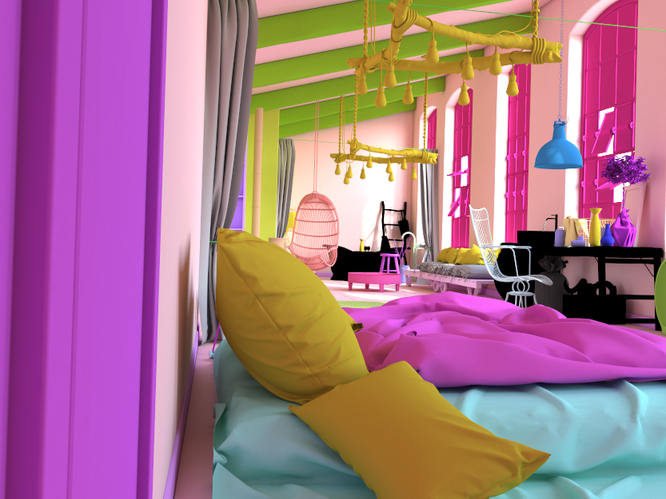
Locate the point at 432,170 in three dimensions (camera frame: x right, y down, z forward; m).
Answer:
(2.01, -1.60, 14.32)

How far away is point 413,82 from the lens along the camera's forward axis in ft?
45.2

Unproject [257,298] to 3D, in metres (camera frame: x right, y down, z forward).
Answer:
(-0.25, 0.16, 2.32)

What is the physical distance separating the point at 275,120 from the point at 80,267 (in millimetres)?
11983

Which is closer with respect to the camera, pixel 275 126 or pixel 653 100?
pixel 653 100

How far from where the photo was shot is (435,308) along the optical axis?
3788mm

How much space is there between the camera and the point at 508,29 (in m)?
9.82

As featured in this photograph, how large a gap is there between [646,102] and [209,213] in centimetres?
479

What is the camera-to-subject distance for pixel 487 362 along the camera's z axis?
2.68 meters

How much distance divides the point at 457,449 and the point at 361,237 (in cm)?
1396

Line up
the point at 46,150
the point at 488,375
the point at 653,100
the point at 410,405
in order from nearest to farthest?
the point at 46,150 < the point at 410,405 < the point at 488,375 < the point at 653,100

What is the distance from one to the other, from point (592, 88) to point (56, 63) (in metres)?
9.23

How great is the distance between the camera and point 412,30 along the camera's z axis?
9.38 metres

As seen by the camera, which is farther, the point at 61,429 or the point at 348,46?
the point at 348,46

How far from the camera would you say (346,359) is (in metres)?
2.44

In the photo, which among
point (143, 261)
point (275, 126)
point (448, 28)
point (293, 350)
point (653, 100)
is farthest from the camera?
point (275, 126)

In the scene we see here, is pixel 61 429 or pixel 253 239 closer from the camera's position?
pixel 61 429

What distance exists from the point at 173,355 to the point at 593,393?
1619mm

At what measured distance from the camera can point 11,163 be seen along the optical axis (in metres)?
0.44

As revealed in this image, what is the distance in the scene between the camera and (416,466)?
1931 millimetres

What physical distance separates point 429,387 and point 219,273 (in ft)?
2.51

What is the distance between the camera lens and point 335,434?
84.9 inches

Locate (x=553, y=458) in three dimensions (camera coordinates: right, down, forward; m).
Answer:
(0.72, 0.69, 2.34)
